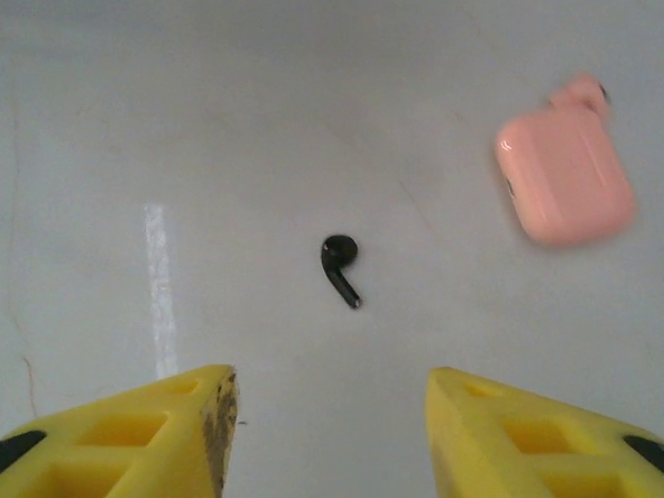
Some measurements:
**Question:** Would the salmon-pink charging case at 571,194 be cut away before the middle if you cropped the photo bit by bit from its right side?
A: no
B: yes
**Answer:** B

**Question:** For the longest reach from an image edge to the salmon-pink charging case at 571,194, should the arm enter from the left or right edge?
A: right
B: left
**Answer:** B

